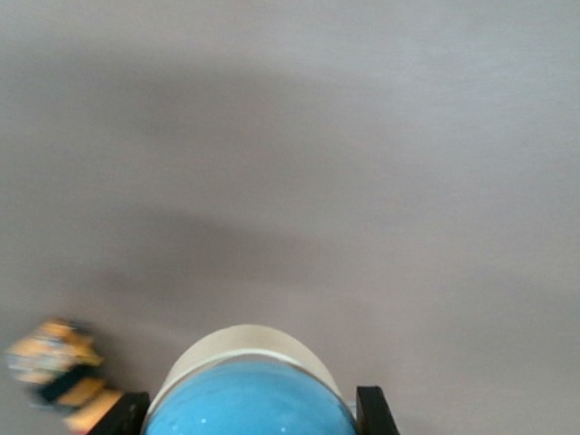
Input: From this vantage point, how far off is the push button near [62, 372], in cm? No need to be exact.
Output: 29 cm
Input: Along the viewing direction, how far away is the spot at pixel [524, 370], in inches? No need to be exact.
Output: 12 in
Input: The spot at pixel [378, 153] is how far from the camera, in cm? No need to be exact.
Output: 28 cm
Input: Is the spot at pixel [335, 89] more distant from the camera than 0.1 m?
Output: Yes
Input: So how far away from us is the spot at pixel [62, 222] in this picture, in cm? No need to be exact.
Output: 30 cm
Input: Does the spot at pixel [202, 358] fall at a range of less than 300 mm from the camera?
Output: Yes
